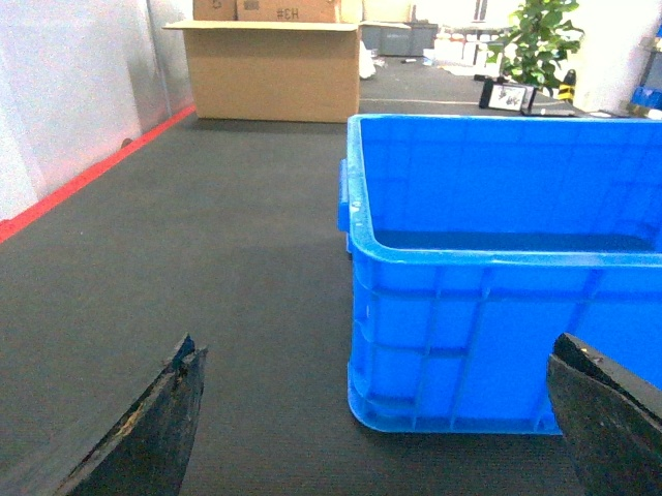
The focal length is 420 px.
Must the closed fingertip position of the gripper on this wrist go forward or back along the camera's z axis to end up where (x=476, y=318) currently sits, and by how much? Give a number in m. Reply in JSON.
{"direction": "forward", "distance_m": 0.160}

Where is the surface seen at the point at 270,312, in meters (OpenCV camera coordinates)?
(-0.076, 0.060, 0.449)

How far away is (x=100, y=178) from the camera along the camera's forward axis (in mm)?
801

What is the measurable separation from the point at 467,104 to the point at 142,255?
4.038ft

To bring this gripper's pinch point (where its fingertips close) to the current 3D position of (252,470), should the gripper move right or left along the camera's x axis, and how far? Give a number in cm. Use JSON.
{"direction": "left", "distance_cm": 7.3}

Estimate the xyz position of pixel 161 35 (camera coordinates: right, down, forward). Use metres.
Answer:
(-0.491, -0.606, 1.136)

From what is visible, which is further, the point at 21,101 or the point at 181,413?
the point at 21,101

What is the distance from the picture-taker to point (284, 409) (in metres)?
0.344

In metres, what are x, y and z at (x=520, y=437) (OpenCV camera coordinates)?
(0.140, 0.142, 0.325)

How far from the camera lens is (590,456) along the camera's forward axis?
0.295ft

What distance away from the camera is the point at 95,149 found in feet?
2.823

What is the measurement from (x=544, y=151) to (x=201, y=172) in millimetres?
616

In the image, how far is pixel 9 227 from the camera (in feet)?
2.038

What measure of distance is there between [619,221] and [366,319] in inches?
18.69

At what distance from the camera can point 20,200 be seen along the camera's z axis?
0.677m

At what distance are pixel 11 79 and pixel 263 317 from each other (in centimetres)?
59.2

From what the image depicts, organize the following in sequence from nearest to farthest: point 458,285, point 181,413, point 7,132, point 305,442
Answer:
1. point 181,413
2. point 458,285
3. point 305,442
4. point 7,132

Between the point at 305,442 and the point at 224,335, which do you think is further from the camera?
the point at 224,335

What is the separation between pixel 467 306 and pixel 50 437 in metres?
0.304

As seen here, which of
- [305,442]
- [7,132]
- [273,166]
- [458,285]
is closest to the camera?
[458,285]

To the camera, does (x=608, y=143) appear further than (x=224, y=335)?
Yes

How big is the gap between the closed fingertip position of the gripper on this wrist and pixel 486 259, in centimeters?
15.1

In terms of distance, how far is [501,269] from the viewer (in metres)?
0.241

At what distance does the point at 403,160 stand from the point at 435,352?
1.032 ft

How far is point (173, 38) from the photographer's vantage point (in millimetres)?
1210

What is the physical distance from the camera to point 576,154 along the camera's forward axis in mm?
524

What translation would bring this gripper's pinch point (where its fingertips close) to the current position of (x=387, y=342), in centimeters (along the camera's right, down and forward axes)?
(2.2, 3.5, 17.8)
